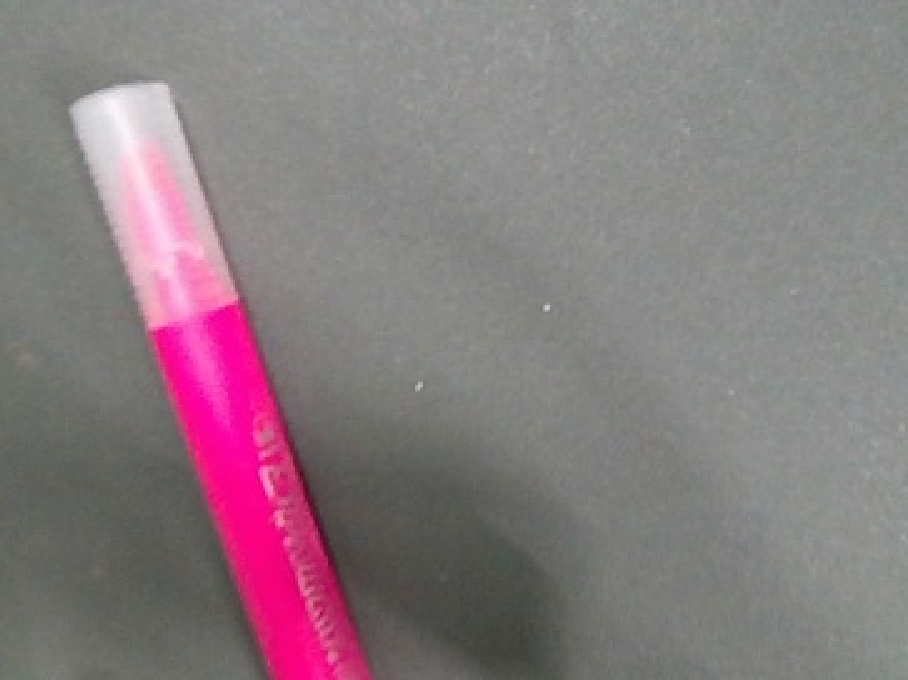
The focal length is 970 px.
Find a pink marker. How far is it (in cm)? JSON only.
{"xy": [126, 123], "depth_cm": 14.6}
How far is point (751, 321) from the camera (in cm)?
15.1
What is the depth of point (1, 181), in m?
0.154
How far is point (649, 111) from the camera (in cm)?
14.6
